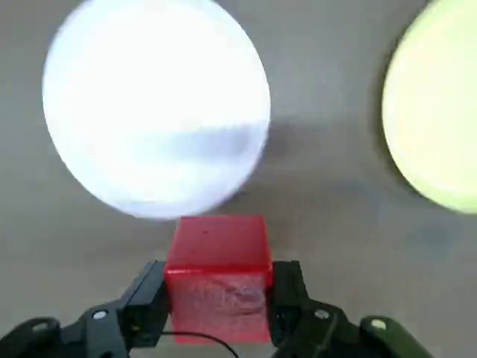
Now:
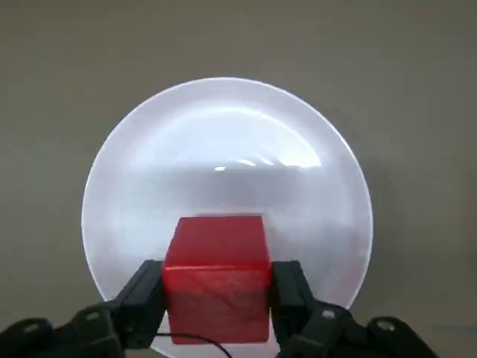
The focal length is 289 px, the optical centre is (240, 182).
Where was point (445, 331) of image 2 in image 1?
[328, 186]
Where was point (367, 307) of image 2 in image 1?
[274, 172]
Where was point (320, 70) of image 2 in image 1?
out of view
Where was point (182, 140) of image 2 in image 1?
[123, 40]
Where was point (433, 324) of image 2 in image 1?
[320, 181]
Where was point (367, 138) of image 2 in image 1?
[273, 37]
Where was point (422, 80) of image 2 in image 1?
out of view
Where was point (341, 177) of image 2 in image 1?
[250, 67]
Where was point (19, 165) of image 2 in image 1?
out of view
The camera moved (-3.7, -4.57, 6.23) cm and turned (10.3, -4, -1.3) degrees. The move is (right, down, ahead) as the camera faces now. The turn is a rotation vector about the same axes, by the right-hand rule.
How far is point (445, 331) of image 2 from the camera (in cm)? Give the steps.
Match in image 1: (328, 186)
Lens distortion: small
Corrected for the turn = (328, 186) rotated by (-10.3, 4, 1.3) degrees = (352, 242)
Shift in x = 352 - 445 = -93 px
Pixels from centre = 352 - 240 = 112 px
Depth = (focal length × move right - pixels from centre × move ahead) / shift = (289 × (-3.7) - 112 × 6.23) / (-93) = (-1069.3 - 697.76) / (-93) = -1767.06 / (-93) = 19.0 cm
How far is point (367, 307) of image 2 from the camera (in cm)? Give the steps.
Match in image 1: (274, 172)
Lens distortion: small
Corrected for the turn = (274, 172) rotated by (-10.3, 4, 1.3) degrees = (295, 225)
Shift in y = 225 - 307 = -82 px
Pixels from centre = 225 - 182 = 43 px
Depth = (focal length × move down - pixels from centre × move ahead) / shift = (289 × (-4.57) - 43 × 6.23) / (-82) = (-1320.73 - 267.89) / (-82) = -1588.62 / (-82) = 19.4 cm
